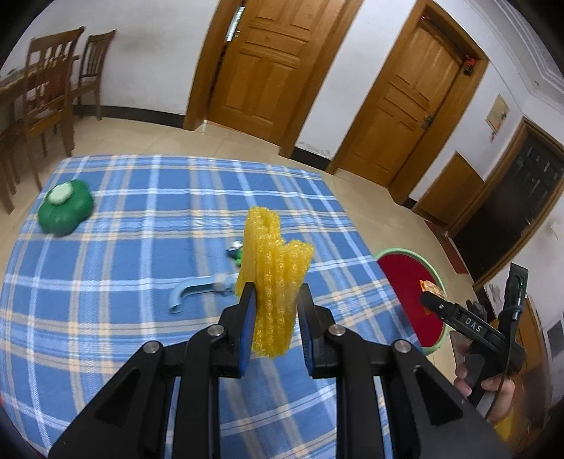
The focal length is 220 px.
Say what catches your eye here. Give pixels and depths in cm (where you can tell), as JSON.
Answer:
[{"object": "yellow foam net", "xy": [273, 279]}, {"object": "blue plaid table", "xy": [123, 282], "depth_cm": 17.7}]

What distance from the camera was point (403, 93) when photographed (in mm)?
1472

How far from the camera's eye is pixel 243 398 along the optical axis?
0.487 ft

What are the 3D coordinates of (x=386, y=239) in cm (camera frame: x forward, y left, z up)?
(149.7, -80.4, -4.4)

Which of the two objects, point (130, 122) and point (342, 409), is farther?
point (130, 122)

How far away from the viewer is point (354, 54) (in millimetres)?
1123

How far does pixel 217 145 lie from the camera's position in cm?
157.4

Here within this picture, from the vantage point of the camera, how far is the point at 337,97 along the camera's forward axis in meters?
1.407

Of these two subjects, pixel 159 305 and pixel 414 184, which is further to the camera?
pixel 414 184

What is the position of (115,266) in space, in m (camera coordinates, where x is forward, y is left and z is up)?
(0.184, 0.177, -0.035)

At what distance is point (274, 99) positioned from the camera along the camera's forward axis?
1.654 meters

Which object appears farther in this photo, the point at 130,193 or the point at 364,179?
the point at 364,179

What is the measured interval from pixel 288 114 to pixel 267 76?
40.7 cm

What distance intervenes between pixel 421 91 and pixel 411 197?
1.167 metres

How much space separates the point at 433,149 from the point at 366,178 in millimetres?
833

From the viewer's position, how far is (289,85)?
1544mm

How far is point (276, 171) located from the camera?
42.5 cm

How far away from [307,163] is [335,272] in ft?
5.582
